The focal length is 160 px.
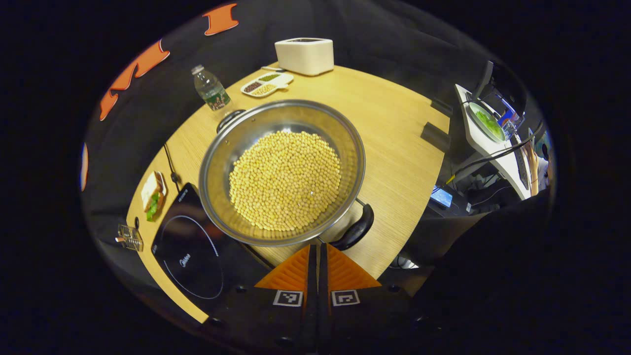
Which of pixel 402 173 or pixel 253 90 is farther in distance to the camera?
pixel 253 90

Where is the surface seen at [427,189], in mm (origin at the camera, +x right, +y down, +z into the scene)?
(183, 20, 207)

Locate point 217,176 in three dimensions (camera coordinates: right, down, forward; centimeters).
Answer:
(-14.7, -0.5, 20.2)

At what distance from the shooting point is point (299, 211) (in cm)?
20.1

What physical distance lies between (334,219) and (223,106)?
0.333 m

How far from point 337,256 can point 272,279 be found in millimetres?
55

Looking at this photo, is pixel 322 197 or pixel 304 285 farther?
pixel 322 197

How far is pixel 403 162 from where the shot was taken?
0.757 feet

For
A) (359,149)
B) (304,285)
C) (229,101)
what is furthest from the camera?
(229,101)

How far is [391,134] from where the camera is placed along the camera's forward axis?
25.7 cm

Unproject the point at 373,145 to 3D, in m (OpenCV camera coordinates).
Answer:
(0.101, -0.065, 0.250)

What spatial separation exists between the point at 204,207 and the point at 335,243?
17.1cm

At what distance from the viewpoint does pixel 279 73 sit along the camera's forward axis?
0.381m

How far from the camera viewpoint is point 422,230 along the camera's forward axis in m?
0.324

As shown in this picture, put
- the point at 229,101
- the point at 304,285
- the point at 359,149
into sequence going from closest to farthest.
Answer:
the point at 304,285
the point at 359,149
the point at 229,101

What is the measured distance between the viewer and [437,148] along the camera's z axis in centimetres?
23.7

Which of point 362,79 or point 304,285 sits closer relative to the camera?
point 304,285

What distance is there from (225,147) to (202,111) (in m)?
0.335

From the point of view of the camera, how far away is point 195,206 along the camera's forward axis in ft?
0.599

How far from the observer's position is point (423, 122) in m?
0.264

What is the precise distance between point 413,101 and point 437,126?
103 millimetres

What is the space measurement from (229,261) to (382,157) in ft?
0.942

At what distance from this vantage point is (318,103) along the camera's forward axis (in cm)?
21.0
